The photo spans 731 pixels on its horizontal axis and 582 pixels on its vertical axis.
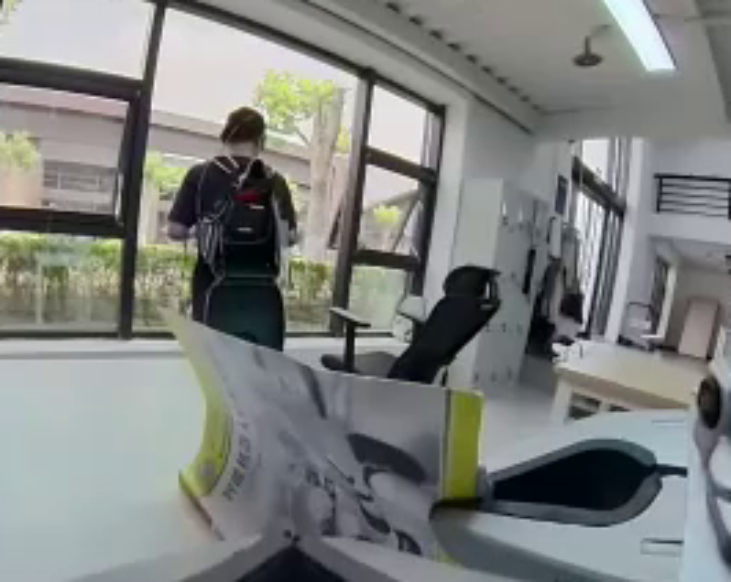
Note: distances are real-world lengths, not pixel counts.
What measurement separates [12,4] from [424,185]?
11.000 ft

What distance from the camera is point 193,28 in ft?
7.581

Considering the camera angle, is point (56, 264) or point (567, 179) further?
point (567, 179)

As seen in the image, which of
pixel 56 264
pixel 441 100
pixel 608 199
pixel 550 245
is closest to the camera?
pixel 56 264

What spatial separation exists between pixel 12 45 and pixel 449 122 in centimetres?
339.1

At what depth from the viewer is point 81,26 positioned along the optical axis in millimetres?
1858

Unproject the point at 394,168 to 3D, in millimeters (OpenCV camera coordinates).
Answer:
(257, -1036, 3532)

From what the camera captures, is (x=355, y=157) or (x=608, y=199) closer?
(x=355, y=157)

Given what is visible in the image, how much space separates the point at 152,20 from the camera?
2096mm

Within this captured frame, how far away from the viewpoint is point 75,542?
8.63 inches

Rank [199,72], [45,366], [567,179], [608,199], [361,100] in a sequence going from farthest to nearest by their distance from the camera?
[608,199] > [567,179] > [361,100] > [199,72] > [45,366]

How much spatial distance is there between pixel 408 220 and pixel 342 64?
4.670 feet

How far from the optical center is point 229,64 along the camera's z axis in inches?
98.82

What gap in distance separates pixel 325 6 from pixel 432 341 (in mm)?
2267

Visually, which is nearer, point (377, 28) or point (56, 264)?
point (56, 264)

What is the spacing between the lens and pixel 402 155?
143.23 inches

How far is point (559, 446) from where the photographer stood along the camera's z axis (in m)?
0.169

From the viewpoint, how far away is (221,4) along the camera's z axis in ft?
7.610

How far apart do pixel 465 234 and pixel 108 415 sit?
353.4 cm

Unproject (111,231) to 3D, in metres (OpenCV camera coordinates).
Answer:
(-1.450, -0.376, 2.120)

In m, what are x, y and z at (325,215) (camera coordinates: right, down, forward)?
(-0.296, -0.583, 3.175)

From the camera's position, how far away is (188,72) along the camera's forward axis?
7.662ft

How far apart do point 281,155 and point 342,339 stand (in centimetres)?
149.3
